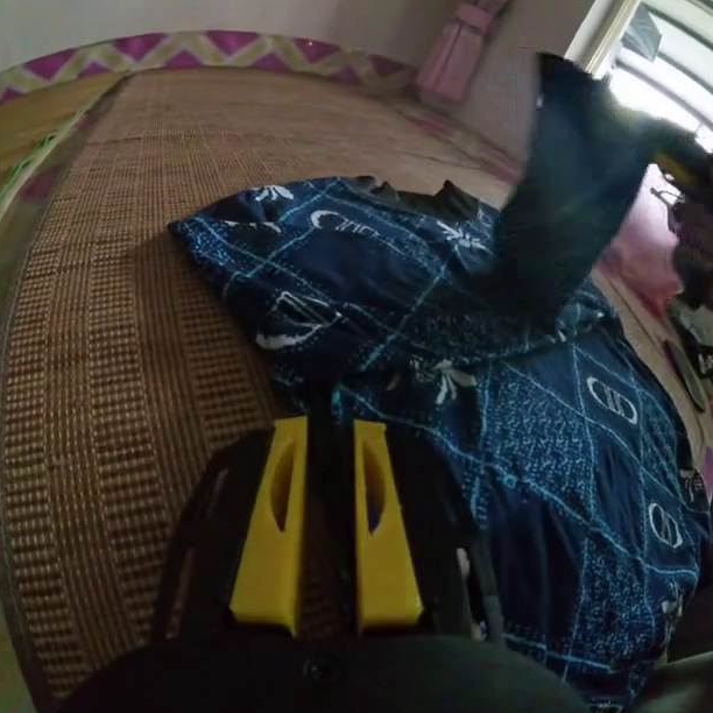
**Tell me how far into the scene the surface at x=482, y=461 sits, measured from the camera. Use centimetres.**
23.4 centimetres

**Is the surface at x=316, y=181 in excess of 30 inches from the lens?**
no

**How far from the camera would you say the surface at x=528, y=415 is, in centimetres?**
28.1 centimetres

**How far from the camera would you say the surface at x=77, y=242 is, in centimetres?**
27.5 centimetres

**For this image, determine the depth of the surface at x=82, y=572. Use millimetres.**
121 millimetres

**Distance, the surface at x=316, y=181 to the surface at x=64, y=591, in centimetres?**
53.7 centimetres

